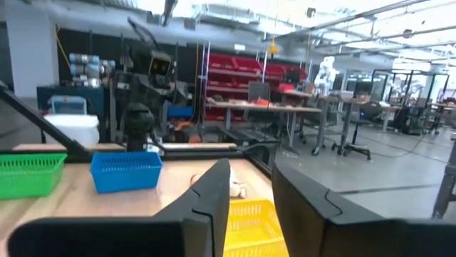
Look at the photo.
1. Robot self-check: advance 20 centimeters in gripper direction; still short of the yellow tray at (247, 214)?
Yes.
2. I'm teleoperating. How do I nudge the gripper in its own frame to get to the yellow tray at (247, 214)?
2.3 centimeters to the right; 23.2 centimeters down; 24.0 centimeters forward.
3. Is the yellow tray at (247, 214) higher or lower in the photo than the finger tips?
Lower.
